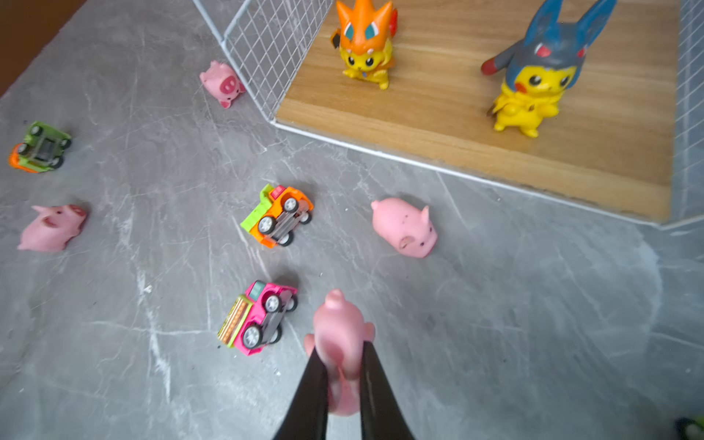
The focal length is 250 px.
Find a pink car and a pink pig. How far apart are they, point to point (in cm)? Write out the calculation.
Pink car: pixel (250, 329), depth ≈ 15.8 cm
Pink pig: pixel (59, 226), depth ≈ 23.0 cm
Difference in the image plane ≈ 21.3 cm
Depth difference = 23.0 - 15.8 = 7.2 cm
Straight-line distance = √(difference in the image plane² + depth difference²) = √(21.3² + 7.2²) = 22.5 cm
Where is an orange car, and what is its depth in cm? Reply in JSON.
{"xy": [284, 208], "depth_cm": 18.3}
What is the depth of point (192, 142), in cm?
25.7
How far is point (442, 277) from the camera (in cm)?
17.5
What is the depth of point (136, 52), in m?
0.324
